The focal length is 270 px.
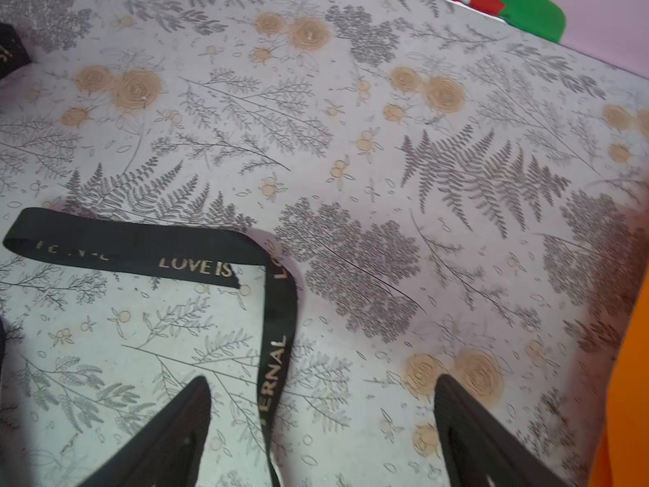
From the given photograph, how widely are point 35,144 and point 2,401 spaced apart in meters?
0.19

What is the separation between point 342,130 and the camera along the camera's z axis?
0.25m

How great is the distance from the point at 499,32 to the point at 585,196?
0.18 m

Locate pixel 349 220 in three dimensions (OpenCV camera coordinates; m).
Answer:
(0.021, -0.018, 0.230)

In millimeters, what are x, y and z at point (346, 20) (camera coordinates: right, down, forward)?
(23, -218, 280)

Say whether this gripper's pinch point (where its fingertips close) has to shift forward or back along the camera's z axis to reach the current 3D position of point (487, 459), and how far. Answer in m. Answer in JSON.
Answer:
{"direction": "back", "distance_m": 0.029}

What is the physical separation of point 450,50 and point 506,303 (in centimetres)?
24.0

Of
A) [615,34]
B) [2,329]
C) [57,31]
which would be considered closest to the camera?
[2,329]

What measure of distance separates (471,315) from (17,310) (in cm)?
34.1

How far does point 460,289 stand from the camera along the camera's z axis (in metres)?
0.22

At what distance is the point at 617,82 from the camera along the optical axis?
28.3 centimetres

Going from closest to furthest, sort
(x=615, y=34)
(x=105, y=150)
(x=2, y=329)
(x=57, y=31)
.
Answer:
(x=2, y=329) < (x=105, y=150) < (x=57, y=31) < (x=615, y=34)

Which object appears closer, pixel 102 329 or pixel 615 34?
pixel 102 329

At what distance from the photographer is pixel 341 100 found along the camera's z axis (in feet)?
0.84

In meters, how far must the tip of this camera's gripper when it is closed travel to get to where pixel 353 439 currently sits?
0.13

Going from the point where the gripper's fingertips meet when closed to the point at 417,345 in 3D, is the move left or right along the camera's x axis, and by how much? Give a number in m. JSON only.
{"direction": "right", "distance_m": 0.072}

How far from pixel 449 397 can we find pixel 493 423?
0.01 metres

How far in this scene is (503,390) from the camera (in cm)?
20.7

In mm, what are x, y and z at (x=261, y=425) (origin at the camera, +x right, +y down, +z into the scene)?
(-43, 115, 188)

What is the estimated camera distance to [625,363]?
19.1 centimetres

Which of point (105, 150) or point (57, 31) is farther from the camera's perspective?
point (57, 31)

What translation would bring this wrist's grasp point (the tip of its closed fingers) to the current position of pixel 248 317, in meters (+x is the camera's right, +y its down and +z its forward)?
(-0.056, 0.004, 0.112)

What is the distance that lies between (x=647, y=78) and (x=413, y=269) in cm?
34.6

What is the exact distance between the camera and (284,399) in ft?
0.65

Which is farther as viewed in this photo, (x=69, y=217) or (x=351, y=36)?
(x=351, y=36)

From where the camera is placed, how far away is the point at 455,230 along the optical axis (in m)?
0.23

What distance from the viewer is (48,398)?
0.614 feet
